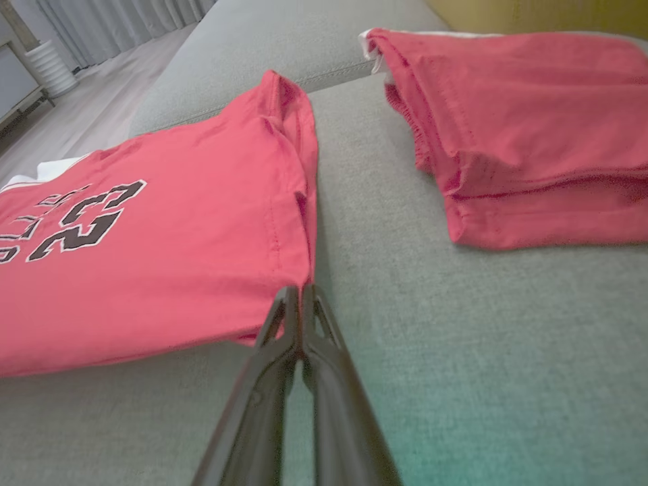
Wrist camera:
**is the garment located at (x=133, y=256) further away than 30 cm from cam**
No

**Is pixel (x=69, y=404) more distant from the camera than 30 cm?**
No

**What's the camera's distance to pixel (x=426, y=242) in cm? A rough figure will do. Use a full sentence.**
Relative to the camera, pixel (x=426, y=242) sits at a depth of 17 cm.

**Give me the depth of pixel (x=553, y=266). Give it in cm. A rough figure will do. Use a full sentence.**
Pixel (x=553, y=266) lies at roughly 15 cm from the camera.

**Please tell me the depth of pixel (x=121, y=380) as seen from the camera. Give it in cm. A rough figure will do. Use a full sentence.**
The camera sees pixel (x=121, y=380) at a depth of 15 cm.

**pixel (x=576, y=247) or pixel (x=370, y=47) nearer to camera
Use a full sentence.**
Of pixel (x=576, y=247) and pixel (x=370, y=47), the lower depth value goes to pixel (x=576, y=247).

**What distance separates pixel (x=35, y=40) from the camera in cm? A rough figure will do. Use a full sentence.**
Judging by eye, pixel (x=35, y=40) is 248 cm from the camera.

